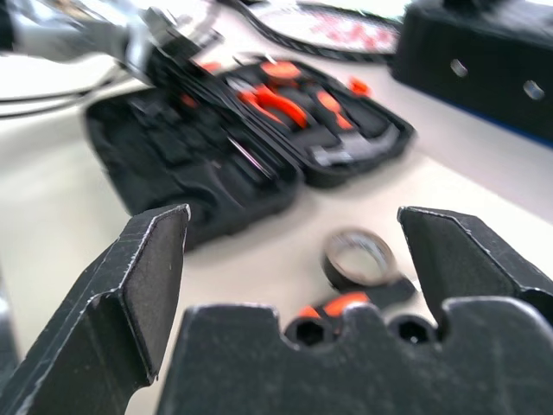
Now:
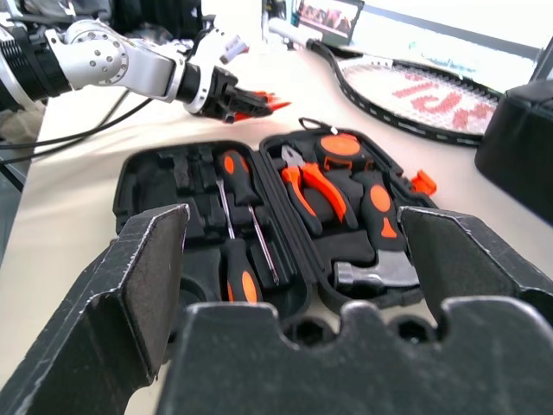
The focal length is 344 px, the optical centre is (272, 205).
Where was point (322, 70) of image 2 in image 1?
[235, 19]
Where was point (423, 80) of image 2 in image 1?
[329, 17]
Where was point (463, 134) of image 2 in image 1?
[375, 54]
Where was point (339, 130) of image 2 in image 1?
[275, 59]
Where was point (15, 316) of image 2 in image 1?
[27, 255]
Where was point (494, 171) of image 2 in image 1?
[407, 75]
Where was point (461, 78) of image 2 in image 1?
[361, 12]
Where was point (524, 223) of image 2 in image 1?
[437, 110]
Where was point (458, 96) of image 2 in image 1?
[361, 26]
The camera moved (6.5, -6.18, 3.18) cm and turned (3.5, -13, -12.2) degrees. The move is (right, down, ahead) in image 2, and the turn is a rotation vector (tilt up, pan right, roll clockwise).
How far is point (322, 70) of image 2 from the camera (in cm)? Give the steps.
Same point in image 1: (235, 19)
Lens distortion: small
Without the rotation = (235, 19) rotated by (-3.5, 13, 12.2) degrees = (350, 48)
Parallax in x = 350 − 322 = 28 px
Pixels from centre = 350 − 272 = 78 px
Depth = (focal length × move right − pixels from centre × move ahead) ÷ parallax = (344 × 6.5 − 78 × 3.18) ÷ 28 = (2236 − 248.04) ÷ 28 = 1987.96 ÷ 28 = 71.0 cm
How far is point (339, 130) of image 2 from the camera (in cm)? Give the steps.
Same point in image 1: (275, 59)
Lens distortion: small
Without the rotation = (275, 59) rotated by (-3.5, 13, 12.2) degrees = (383, 90)
Parallax in x = 383 − 339 = 44 px
Pixels from centre = 383 − 272 = 111 px
Depth = (focal length × move right − pixels from centre × move ahead) ÷ parallax = (344 × 6.5 − 111 × 3.18) ÷ 44 = (2236 − 352.98) ÷ 44 = 1883.02 ÷ 44 = 42.8 cm
